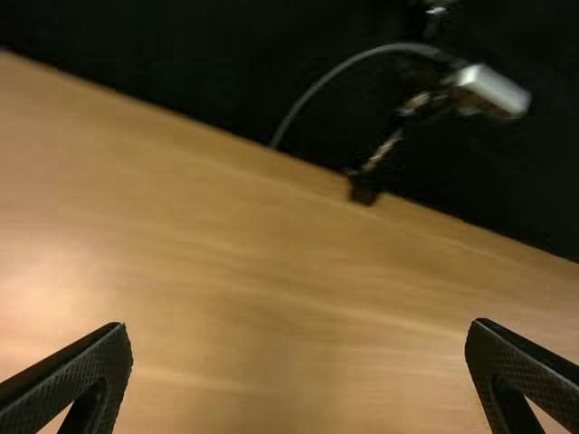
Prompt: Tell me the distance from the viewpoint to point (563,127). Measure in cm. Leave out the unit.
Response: 61.2

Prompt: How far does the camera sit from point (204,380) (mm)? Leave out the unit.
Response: 352

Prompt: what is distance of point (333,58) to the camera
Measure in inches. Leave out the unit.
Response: 21.2

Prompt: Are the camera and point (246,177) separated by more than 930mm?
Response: no

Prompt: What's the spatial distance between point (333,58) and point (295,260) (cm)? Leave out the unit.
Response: 31.3

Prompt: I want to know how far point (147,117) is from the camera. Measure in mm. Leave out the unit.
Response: 497

